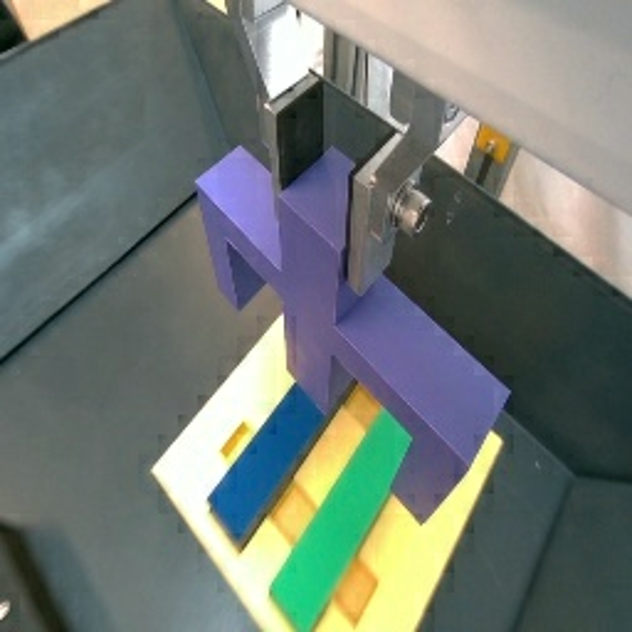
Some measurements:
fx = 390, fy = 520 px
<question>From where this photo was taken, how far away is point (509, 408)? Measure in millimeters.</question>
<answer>424</answer>
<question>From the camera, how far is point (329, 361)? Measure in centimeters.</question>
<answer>18.4</answer>
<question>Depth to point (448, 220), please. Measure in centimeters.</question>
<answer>38.8</answer>
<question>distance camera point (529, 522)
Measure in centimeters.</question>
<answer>38.2</answer>
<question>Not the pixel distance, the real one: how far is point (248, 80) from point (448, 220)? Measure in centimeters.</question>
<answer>28.5</answer>
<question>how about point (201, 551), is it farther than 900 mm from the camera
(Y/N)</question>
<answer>N</answer>
